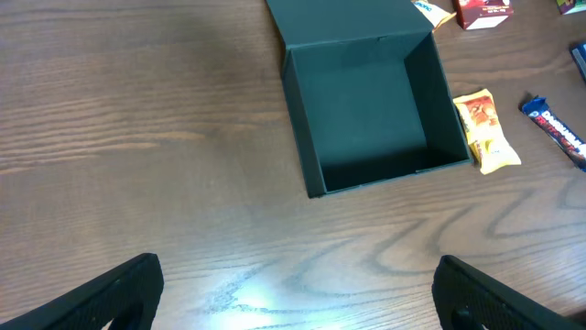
### Robot, how far forward along the tool axis is the box seen at x=377, y=126 from your fingertips? A rough figure will do. Say it as you would aloud.
thirty-five centimetres

### How far should you strafe to line up with the box seen at x=377, y=126? A rough figure will do. Say it as you would aloud.
right: twelve centimetres

